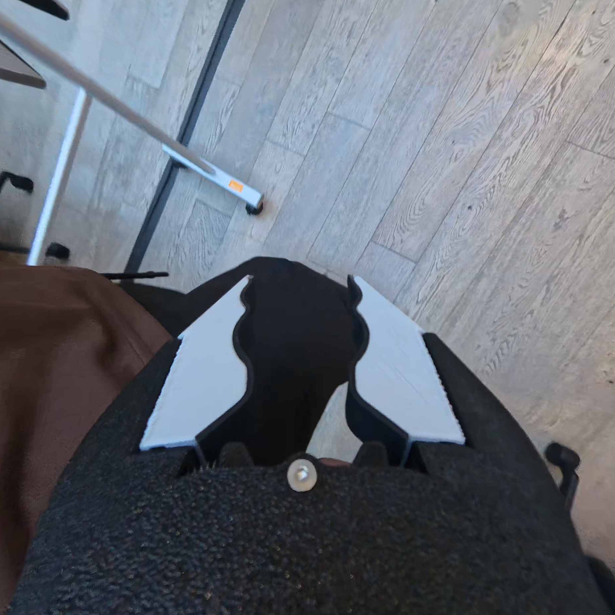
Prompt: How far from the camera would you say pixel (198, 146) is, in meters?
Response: The camera is 1.016 meters from pixel (198, 146).

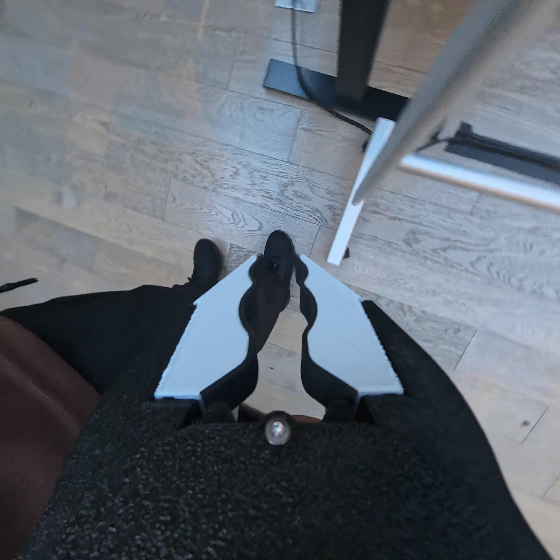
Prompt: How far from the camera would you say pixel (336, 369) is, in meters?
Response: The camera is 0.069 meters from pixel (336, 369).

